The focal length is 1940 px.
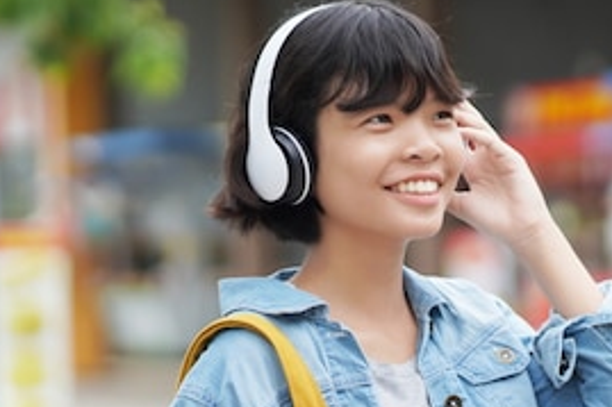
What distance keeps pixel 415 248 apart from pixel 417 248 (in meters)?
0.03

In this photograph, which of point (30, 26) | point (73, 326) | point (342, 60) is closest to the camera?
point (342, 60)

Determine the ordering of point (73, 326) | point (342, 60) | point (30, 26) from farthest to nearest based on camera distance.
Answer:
point (73, 326) → point (30, 26) → point (342, 60)

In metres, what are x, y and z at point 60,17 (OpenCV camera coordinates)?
(-1.51, -1.15, 12.24)

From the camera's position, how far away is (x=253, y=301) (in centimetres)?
217

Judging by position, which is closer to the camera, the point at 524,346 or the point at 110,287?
the point at 524,346

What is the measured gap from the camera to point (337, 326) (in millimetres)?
2162

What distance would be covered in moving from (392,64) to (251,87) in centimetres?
18

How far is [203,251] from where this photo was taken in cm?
2683

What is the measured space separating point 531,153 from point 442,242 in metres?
3.82

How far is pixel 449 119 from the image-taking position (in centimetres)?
222

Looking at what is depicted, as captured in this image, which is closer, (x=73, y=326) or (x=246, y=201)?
(x=246, y=201)

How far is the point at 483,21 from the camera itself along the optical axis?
30.5 m

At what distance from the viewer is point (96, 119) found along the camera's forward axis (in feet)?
92.5

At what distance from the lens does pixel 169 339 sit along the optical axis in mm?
26767

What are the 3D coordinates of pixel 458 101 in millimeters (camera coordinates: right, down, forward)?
(174, -117, 2216)

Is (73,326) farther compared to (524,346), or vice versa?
(73,326)

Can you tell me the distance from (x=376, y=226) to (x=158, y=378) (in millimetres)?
22927

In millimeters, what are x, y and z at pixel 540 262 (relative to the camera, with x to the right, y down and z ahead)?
(280, 70, 2314)

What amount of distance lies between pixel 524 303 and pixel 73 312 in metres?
6.46

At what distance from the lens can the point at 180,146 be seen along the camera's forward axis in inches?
1035

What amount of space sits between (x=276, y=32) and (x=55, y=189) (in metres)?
23.1

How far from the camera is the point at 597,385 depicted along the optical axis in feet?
7.46
